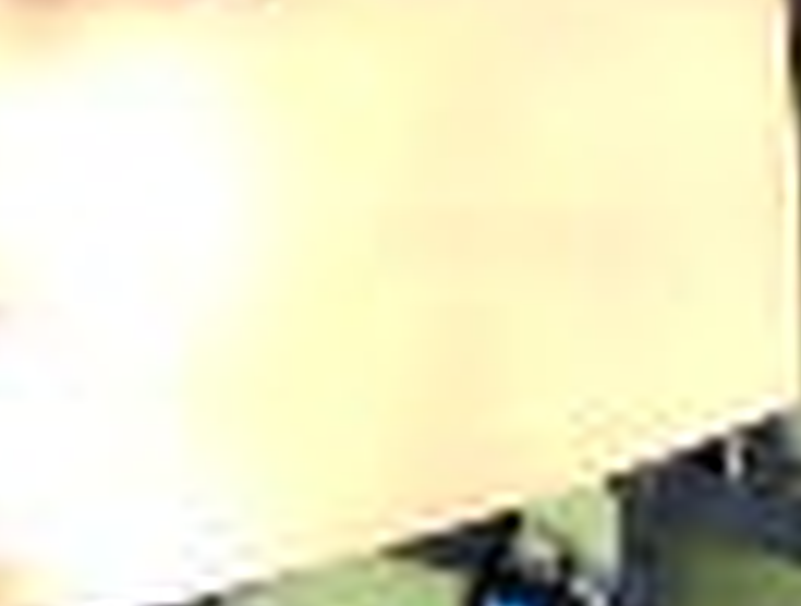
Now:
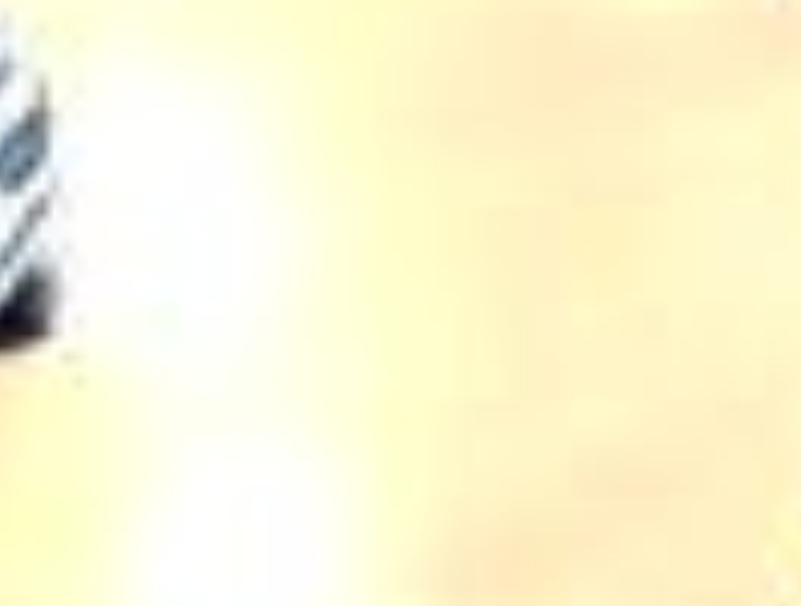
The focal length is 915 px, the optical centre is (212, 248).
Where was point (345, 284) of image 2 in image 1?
[399, 6]
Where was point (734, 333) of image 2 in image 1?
[651, 156]
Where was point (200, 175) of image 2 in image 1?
out of view
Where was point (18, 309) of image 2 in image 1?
out of view
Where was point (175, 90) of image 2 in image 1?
out of view
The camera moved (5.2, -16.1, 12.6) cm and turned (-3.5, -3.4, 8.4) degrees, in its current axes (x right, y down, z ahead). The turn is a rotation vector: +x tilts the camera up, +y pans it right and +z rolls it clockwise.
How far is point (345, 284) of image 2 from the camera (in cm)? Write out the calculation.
Same point in image 1: (399, 6)
Lens distortion: small
Corrected for the turn = (399, 6) rotated by (3.5, 3.4, -8.4) degrees = (417, -88)
Shift in y = -88 - 284 = -372 px
Pixels from centre = -88 - 248 = -336 px
Depth = (focal length * move down - pixels from centre * move ahead) / shift = (915 * (-16.1) - (-336) * 12.6) / (-372) = (-14731.5 - (-4233.6)) / (-372) = -10497.9 / (-372) = 28.2 cm
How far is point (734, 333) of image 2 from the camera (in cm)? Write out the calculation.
Same point in image 1: (651, 156)
Lens distortion: too large to triangulate
Depth ≈ 36.3 cm
